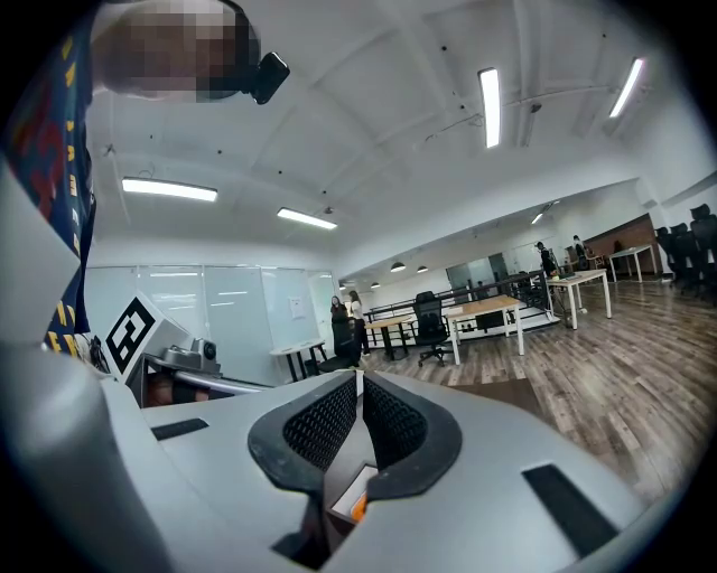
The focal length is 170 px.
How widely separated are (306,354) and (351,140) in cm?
385.2

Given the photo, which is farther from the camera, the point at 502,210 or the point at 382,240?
the point at 382,240

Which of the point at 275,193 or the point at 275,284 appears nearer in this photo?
the point at 275,193

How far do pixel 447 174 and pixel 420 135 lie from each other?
105.6cm

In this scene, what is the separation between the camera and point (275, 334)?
2926 millimetres

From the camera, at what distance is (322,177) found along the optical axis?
2.811m

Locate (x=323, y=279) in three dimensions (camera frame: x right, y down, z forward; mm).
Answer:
(-932, -248, 4289)

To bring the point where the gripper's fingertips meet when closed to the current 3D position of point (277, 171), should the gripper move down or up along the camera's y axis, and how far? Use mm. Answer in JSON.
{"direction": "up", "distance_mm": 2060}

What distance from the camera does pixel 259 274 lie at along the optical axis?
9.775 ft

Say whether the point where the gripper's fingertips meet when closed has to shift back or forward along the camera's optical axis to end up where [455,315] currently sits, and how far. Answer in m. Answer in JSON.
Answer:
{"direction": "forward", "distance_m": 1.994}

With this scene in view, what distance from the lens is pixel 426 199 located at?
3.220m

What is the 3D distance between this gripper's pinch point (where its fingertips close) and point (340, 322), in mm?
2576

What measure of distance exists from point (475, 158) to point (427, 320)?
3.394m

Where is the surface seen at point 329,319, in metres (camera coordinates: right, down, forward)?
(-0.737, 0.770, 4.155)

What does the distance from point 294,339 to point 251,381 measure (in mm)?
1123

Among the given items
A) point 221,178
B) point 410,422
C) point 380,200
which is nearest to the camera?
point 410,422

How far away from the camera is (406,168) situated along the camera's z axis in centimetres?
287.2

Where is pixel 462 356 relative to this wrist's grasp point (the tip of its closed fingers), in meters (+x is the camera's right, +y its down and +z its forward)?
(1.611, 1.005, 2.198)

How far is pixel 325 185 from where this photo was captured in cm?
301.7

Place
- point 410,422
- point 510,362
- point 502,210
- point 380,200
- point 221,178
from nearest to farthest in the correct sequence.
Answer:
point 410,422 < point 510,362 < point 221,178 < point 502,210 < point 380,200

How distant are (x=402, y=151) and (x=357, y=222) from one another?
205.0 centimetres

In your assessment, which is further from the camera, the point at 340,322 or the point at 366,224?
the point at 366,224

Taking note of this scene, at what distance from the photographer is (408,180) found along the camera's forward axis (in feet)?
10.622

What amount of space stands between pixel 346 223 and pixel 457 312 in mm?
3473

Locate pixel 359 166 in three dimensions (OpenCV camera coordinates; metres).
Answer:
(-0.006, -2.270, 2.722)

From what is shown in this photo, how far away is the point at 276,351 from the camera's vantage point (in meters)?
2.459

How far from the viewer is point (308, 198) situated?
3069 mm
